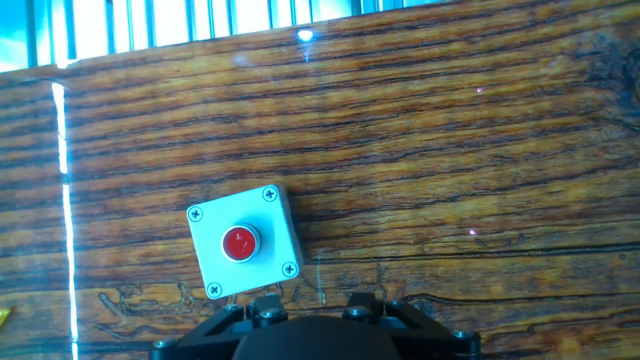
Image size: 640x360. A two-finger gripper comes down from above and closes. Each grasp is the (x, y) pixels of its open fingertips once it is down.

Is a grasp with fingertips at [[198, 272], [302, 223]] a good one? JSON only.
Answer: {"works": true}

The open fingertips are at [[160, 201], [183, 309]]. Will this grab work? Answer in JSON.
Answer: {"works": false, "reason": "misses"}

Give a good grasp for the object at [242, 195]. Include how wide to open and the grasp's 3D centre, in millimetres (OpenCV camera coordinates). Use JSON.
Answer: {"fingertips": [[192, 253], [303, 224]], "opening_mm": 90, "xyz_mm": [-59, 49, 351]}

